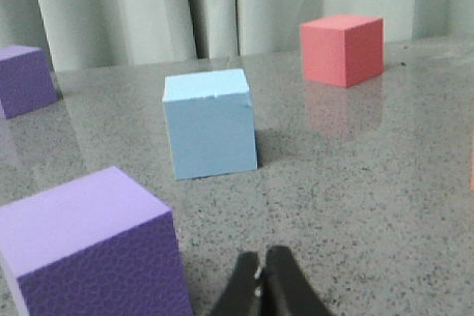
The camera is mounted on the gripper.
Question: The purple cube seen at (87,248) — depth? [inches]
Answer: 7.5 inches

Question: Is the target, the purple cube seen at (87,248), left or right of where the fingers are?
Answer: Left

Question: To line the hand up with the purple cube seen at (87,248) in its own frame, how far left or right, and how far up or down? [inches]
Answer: 2.6 inches to the left and 1.2 inches down

